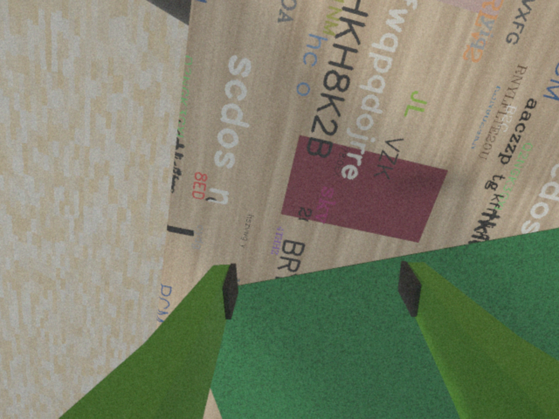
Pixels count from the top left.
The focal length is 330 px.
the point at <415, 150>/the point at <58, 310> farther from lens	the point at <58, 310>
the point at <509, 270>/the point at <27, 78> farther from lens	the point at <27, 78>
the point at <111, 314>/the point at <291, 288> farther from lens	the point at <111, 314>
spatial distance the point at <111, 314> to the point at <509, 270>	149 cm
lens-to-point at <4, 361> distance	149 cm
